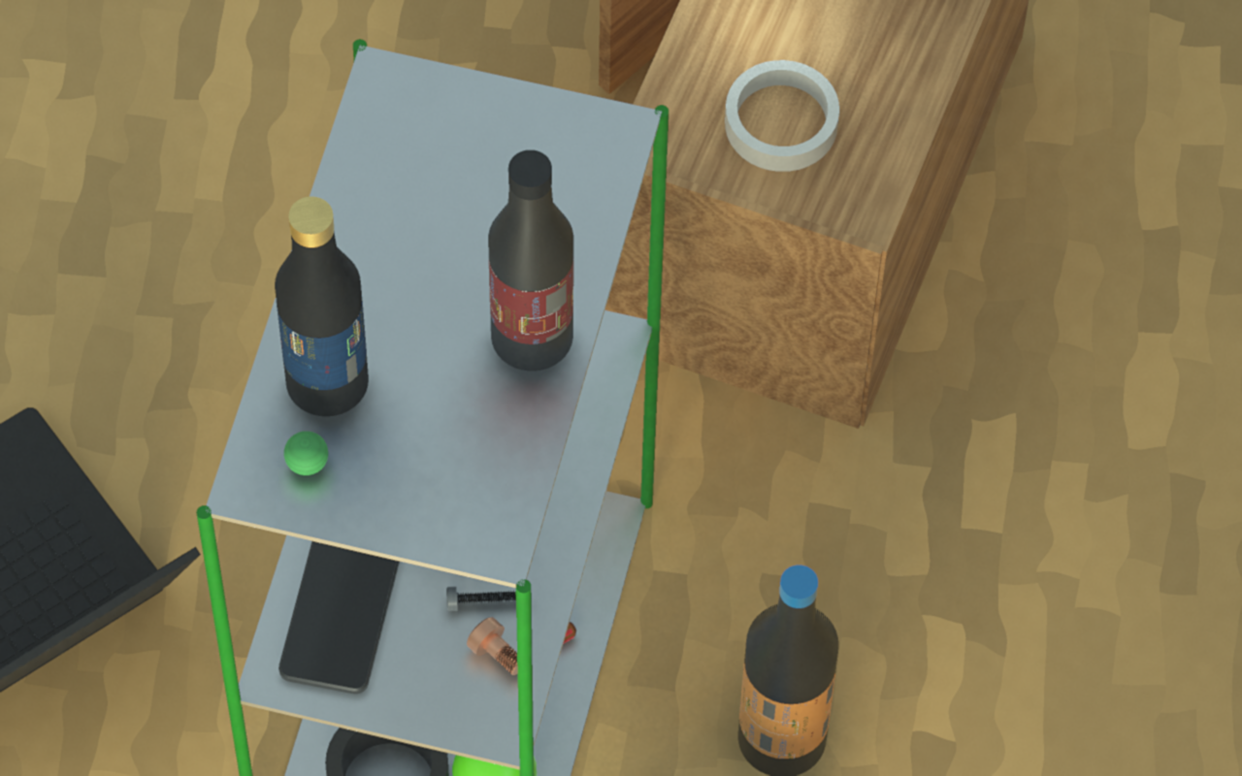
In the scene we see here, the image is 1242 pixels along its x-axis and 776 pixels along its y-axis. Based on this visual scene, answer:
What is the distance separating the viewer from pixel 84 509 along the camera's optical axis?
3769mm

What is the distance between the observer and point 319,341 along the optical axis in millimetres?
3002

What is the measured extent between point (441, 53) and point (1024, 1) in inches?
21.36

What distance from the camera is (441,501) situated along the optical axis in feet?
10.064

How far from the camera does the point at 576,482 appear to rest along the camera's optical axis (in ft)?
11.270

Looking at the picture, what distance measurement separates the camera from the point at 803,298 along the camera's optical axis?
12.042 ft

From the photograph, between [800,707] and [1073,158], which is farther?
[1073,158]

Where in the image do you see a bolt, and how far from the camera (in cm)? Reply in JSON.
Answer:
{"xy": [493, 643], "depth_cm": 334.1}

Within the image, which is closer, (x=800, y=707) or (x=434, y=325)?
(x=434, y=325)

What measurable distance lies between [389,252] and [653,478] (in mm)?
639

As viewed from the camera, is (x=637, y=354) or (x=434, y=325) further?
(x=637, y=354)

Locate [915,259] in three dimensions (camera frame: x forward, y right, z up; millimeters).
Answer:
(3787, 259, 113)

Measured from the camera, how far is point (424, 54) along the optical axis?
13.169 feet

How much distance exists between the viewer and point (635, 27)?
12.912 feet

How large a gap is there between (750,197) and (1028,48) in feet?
1.771

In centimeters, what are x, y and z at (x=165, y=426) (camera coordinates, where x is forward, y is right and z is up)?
(382.3, -40.4, -3.4)

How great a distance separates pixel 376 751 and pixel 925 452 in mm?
560

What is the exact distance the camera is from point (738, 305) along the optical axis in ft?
12.212
